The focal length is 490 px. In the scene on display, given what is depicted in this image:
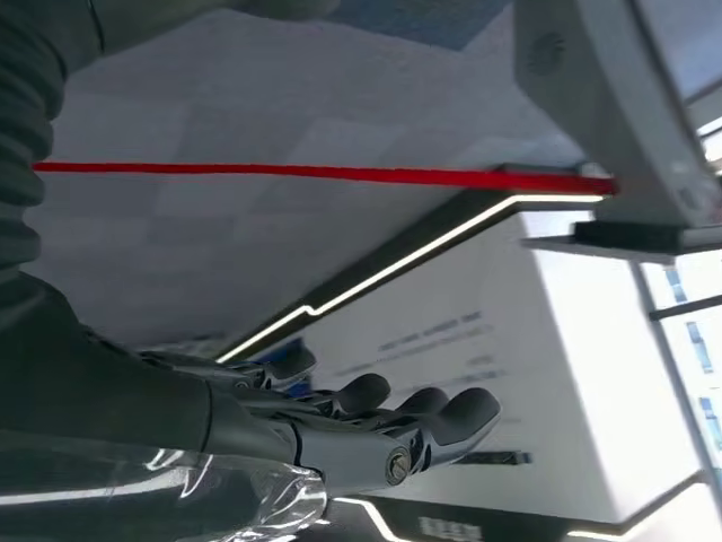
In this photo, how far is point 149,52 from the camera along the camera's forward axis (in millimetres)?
1517

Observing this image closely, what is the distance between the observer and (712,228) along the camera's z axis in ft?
2.896

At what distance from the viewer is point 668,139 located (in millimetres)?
990

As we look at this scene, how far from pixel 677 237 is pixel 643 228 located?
0.226 ft

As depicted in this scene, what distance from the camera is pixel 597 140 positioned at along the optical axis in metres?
0.996

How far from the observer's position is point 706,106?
2.838 m

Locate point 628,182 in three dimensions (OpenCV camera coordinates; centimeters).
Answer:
(52.4, -17.3, 94.0)

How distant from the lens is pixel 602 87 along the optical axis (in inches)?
38.85

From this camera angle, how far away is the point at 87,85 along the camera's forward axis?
5.187 feet

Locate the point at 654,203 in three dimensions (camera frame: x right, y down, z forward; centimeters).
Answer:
(55.2, -12.6, 90.1)

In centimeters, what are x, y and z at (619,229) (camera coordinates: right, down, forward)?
(50.2, -8.0, 93.1)

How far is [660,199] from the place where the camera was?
35.24 inches

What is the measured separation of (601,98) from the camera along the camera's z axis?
3.246ft
